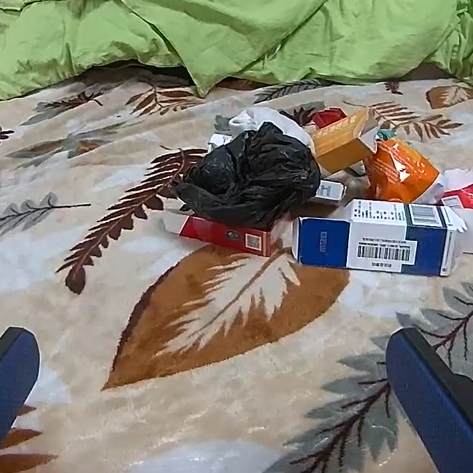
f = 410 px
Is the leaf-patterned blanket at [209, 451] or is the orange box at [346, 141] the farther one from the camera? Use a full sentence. Of the leaf-patterned blanket at [209, 451] and the orange box at [346, 141], the camera is farther from the orange box.
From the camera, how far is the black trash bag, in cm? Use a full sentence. The camera sees the black trash bag at a depth of 27 cm.
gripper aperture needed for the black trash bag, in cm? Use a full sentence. Width-wise, the black trash bag comes in at 8 cm.
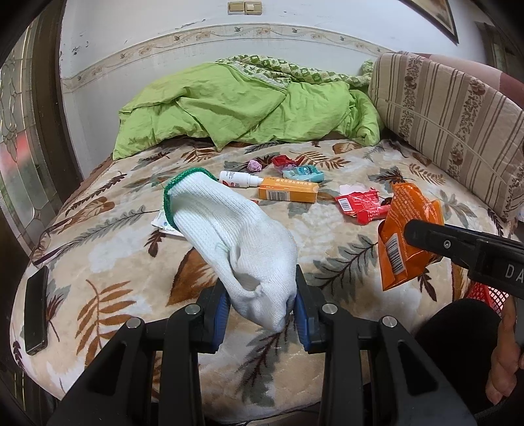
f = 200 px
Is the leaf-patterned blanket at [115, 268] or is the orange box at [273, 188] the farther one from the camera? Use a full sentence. Of the leaf-patterned blanket at [115, 268] and the orange box at [273, 188], the camera is farther from the orange box.
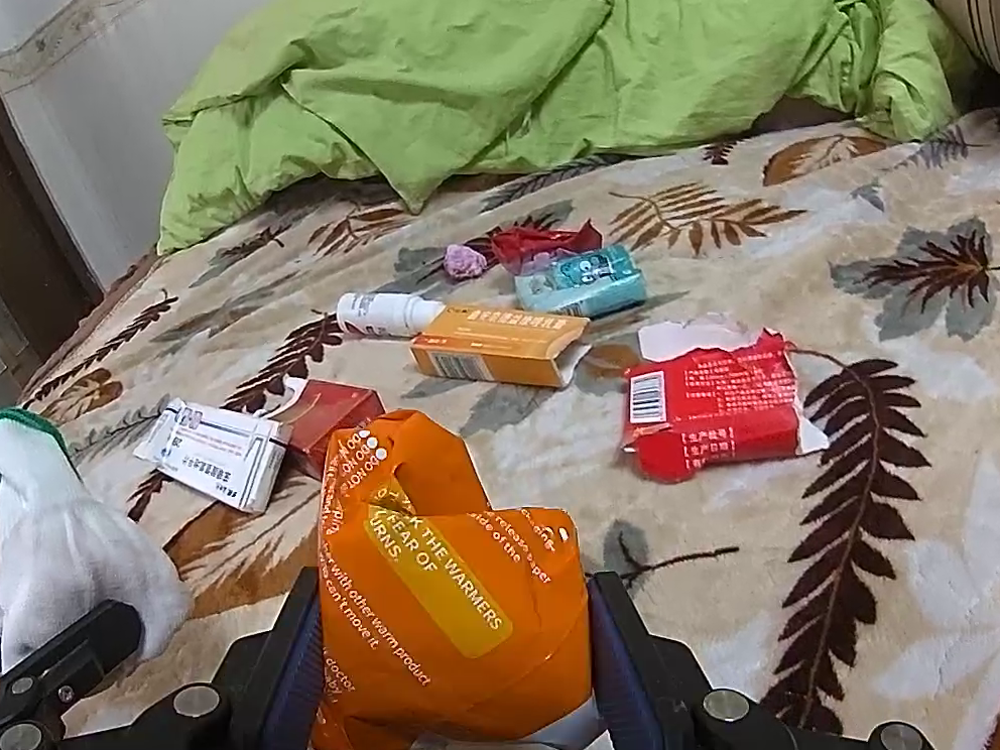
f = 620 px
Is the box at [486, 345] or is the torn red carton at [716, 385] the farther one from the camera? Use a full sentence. Of the box at [486, 345] and the torn red carton at [716, 385], the camera is farther from the box.
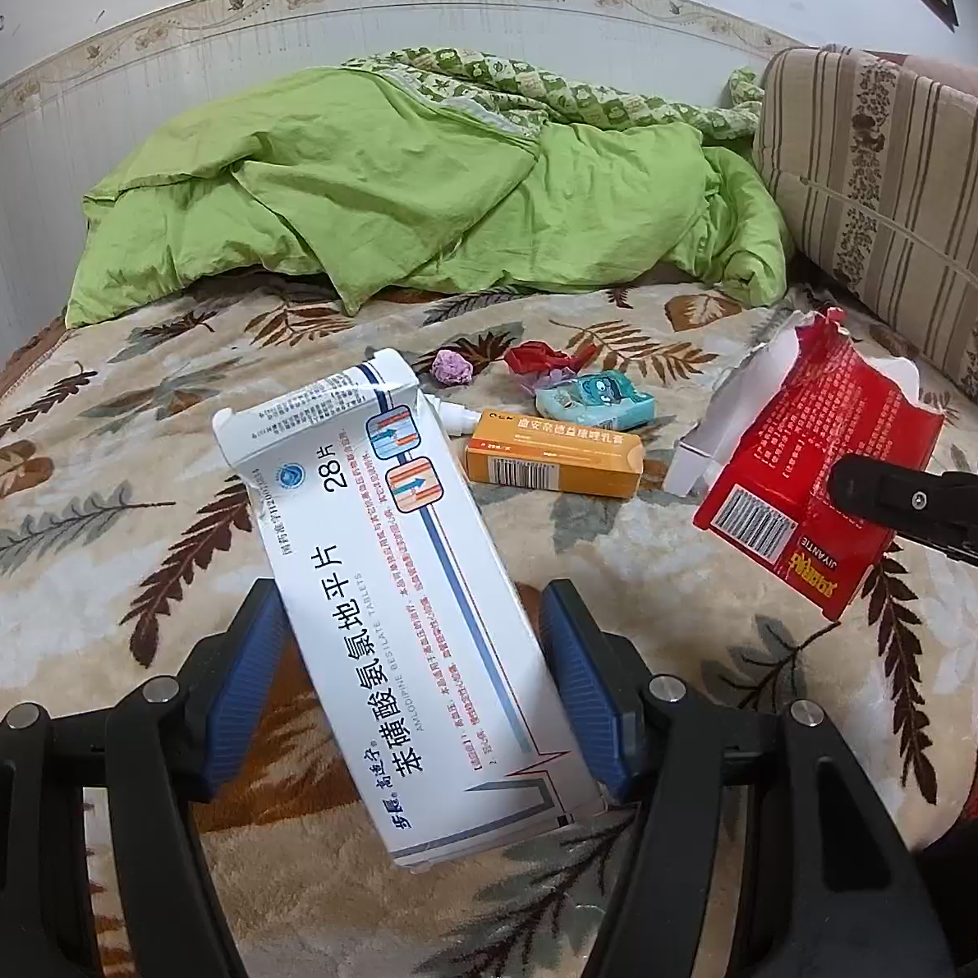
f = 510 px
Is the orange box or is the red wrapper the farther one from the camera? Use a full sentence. Of the orange box and the red wrapper, the camera is farther from the orange box.
